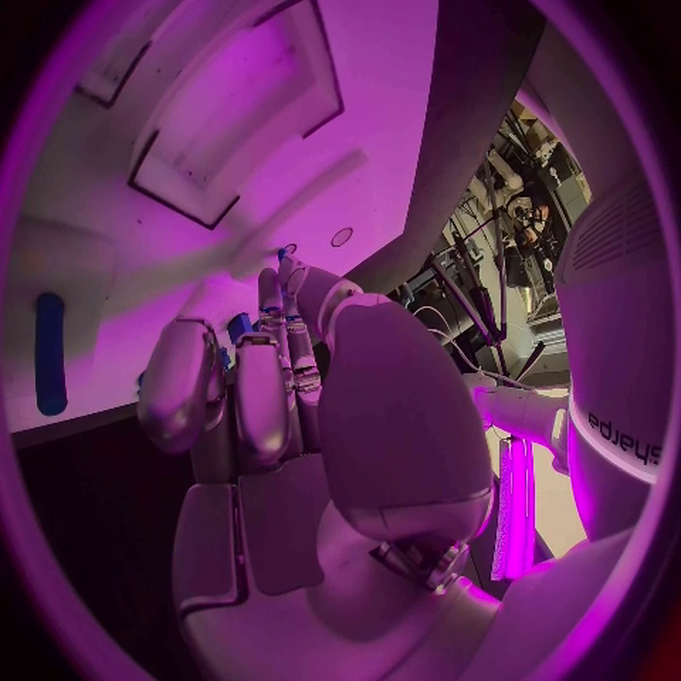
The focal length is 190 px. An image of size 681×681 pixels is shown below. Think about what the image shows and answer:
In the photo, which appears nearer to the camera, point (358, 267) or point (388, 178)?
point (388, 178)

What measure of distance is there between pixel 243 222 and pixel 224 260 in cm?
2.8

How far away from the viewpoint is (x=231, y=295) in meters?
0.145

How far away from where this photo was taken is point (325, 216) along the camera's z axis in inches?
5.12

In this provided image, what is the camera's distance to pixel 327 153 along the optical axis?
8.5 centimetres

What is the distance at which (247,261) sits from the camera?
0.124 meters

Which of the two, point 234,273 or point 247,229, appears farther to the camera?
point 234,273

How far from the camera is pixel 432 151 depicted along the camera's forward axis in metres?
0.121

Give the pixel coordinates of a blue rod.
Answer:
[51, 351]

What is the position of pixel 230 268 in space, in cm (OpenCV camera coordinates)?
(-7.4, -4.1, 12.0)

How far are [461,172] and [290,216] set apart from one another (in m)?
0.224

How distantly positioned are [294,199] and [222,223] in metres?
0.043

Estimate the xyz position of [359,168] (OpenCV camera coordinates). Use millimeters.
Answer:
(16, -90, 106)

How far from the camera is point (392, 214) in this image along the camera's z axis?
0.606 ft

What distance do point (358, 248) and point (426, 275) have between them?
129.2 centimetres

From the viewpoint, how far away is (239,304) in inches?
6.35

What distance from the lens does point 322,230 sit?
0.468 feet

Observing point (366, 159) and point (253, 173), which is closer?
point (253, 173)
